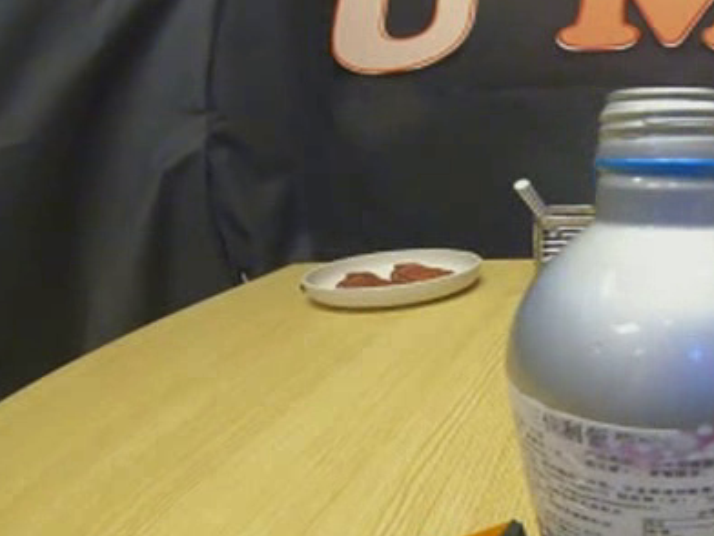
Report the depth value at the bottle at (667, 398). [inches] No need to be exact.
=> Estimated at 3 inches.
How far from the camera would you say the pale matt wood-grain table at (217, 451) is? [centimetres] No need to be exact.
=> Around 35 centimetres.
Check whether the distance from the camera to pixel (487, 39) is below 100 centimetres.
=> Yes
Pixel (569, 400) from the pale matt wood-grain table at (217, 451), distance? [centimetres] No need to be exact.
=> Close to 30 centimetres.
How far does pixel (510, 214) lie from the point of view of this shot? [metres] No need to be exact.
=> Looks like 0.77 metres.
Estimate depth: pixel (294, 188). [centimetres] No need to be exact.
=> It's roughly 98 centimetres from the lens.
